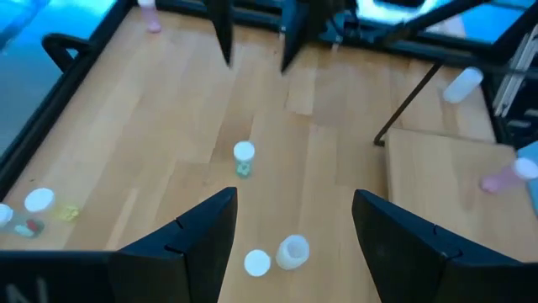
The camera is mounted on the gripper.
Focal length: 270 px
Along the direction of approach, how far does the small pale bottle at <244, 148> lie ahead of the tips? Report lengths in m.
Around 0.231 metres forward.
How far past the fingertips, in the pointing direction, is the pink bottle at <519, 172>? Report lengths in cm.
Roughly 19.9 centimetres ahead of the tips.
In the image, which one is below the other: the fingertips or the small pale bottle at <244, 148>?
The fingertips appear below the small pale bottle at <244, 148> in the image.
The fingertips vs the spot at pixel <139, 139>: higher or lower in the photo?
In the photo, the fingertips appear lower than the spot at pixel <139, 139>.
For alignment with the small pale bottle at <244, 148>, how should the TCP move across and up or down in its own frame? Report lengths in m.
It's 0.046 metres left and 0.056 metres down in the gripper's frame.
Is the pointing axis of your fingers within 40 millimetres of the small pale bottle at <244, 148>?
No.
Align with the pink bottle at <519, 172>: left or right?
Right, as far as I can tell.
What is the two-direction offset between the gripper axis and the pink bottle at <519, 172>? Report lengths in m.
In gripper coordinates, pointing the fingers straight at the pink bottle at <519, 172> calls for a shift of 0.285 metres right and 0.075 metres down.
